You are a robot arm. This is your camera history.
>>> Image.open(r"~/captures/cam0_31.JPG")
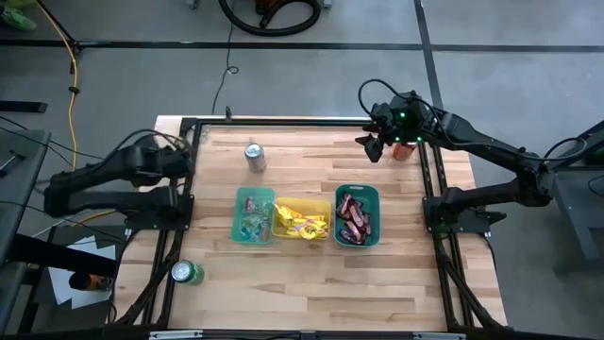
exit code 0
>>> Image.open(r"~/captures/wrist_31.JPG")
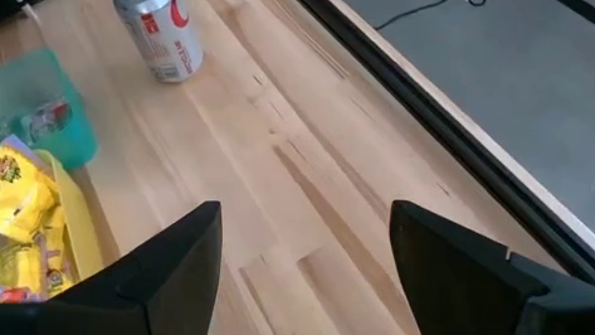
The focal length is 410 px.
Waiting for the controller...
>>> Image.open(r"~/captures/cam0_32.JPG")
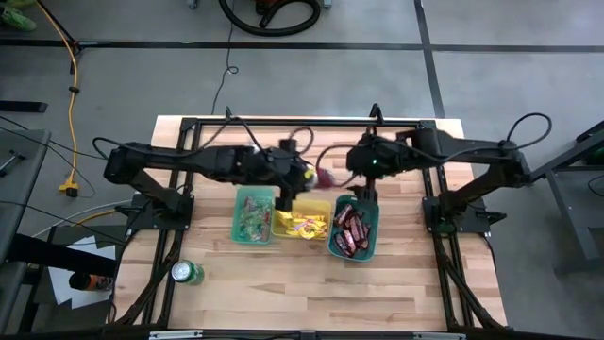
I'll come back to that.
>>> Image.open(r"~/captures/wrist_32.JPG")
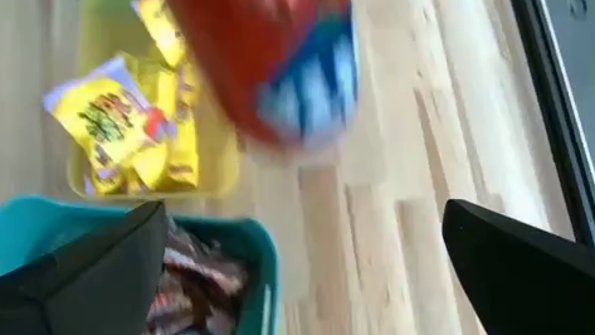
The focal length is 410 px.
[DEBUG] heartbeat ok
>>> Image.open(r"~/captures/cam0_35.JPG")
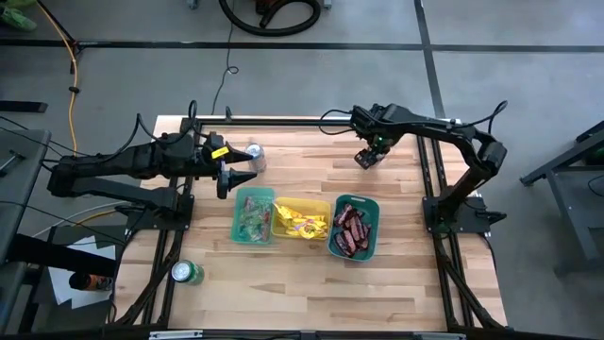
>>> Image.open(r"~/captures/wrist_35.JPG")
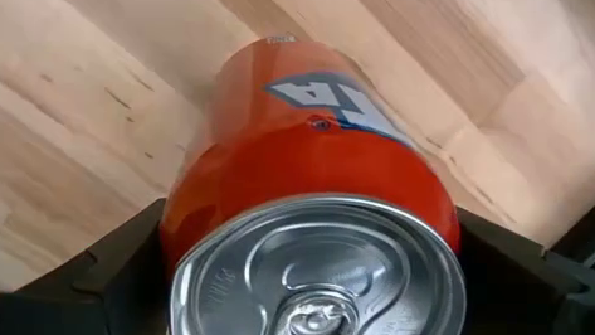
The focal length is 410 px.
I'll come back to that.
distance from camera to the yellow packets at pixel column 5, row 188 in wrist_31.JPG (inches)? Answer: Roughly 13.3 inches from the viewpoint.
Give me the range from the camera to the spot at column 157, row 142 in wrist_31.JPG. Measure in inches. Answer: 17.1 inches.
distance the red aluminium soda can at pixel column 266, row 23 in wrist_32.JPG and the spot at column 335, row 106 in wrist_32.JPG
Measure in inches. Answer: About 1.4 inches apart.
